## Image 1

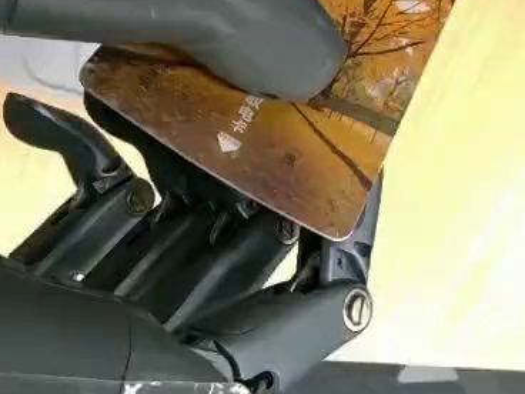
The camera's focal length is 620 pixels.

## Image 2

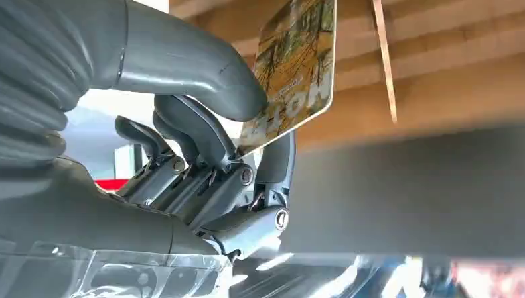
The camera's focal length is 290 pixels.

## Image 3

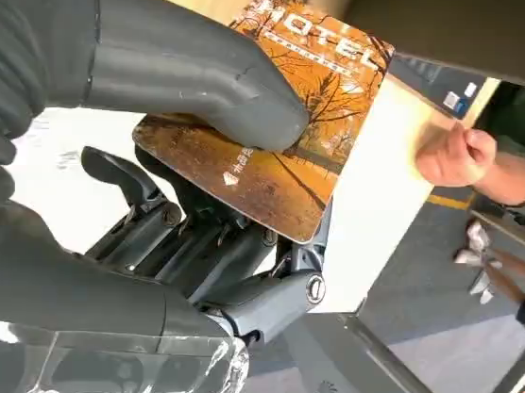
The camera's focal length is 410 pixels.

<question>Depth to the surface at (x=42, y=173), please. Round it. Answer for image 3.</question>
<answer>25 centimetres</answer>
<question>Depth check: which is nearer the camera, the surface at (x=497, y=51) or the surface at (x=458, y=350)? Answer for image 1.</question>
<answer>The surface at (x=497, y=51)</answer>
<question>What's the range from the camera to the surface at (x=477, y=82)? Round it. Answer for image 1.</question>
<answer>29 centimetres</answer>
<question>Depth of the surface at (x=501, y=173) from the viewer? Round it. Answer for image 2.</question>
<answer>22 centimetres</answer>
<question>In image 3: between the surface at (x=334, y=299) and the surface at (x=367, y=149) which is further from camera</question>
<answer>The surface at (x=334, y=299)</answer>
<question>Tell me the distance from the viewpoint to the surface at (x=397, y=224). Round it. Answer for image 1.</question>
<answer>32 centimetres</answer>
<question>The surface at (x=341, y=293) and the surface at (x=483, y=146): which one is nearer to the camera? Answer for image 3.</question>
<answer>The surface at (x=483, y=146)</answer>
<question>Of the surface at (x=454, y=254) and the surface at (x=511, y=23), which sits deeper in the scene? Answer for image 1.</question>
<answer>The surface at (x=454, y=254)</answer>
